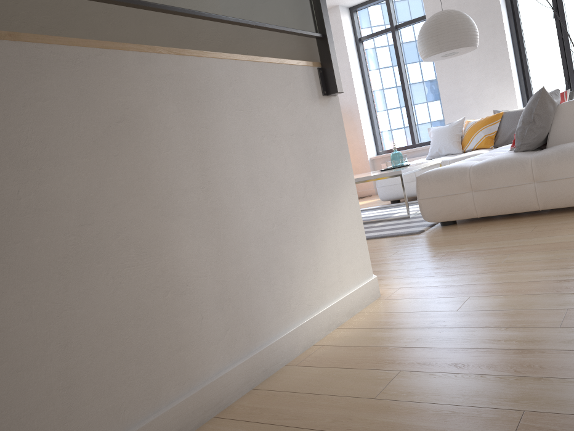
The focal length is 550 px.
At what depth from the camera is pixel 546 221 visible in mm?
3428

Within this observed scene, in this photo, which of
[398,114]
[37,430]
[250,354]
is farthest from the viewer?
[398,114]

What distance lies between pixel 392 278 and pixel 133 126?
1.70 metres

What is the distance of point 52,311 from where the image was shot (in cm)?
121

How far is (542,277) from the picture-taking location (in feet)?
7.31

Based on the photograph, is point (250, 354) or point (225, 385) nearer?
point (225, 385)

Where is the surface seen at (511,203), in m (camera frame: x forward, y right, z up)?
(3.72, 1.53, 0.08)

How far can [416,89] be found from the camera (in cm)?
846

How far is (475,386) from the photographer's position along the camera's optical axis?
140cm

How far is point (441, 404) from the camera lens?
134cm

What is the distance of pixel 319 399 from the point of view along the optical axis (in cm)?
151

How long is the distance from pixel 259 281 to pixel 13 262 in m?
0.82

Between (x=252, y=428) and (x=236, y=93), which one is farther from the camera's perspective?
(x=236, y=93)

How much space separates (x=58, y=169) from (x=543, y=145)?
13.6 feet

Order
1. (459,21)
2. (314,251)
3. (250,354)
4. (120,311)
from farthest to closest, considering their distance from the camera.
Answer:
(459,21) → (314,251) → (250,354) → (120,311)

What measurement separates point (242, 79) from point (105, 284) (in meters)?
0.87

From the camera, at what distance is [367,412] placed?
1373mm

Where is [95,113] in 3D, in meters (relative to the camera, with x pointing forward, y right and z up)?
(1.36, -0.48, 0.25)

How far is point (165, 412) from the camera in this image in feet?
4.61

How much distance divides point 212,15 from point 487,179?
2.66 meters

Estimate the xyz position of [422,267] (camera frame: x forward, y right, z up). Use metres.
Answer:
(2.85, 0.71, -0.27)

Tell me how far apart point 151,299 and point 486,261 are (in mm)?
1858

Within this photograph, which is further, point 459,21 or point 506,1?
point 506,1
